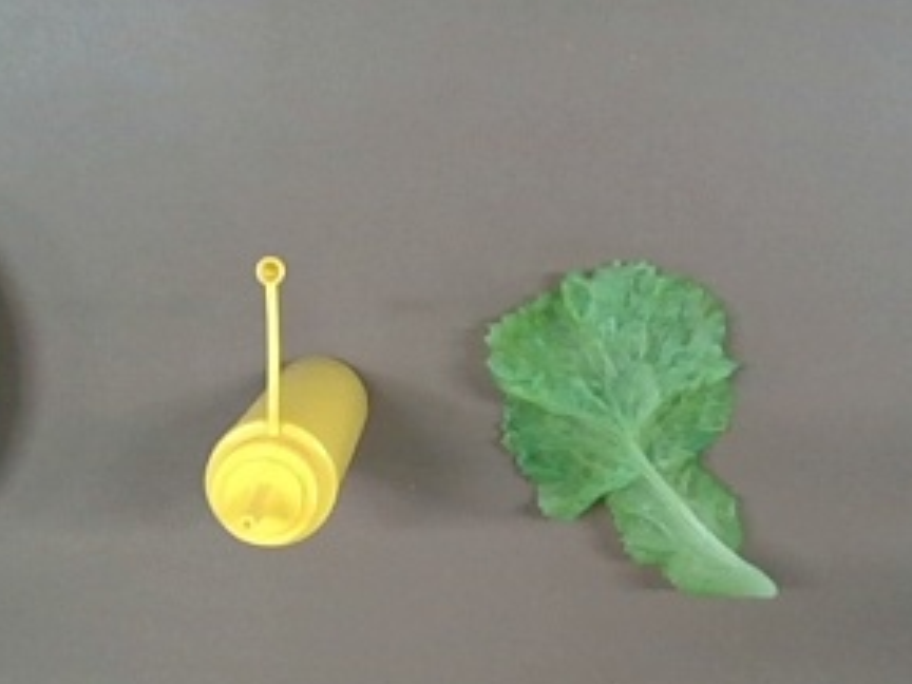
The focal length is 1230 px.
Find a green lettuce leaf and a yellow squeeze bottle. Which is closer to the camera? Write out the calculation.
Green lettuce leaf: at (612, 368), depth: about 55.9 cm
Yellow squeeze bottle: at (277, 470), depth: about 42.8 cm
Comparison: 42.8 < 55.9
Closer to the camera: yellow squeeze bottle
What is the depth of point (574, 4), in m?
0.549
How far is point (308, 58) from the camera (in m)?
0.552
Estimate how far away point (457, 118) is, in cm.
55.7
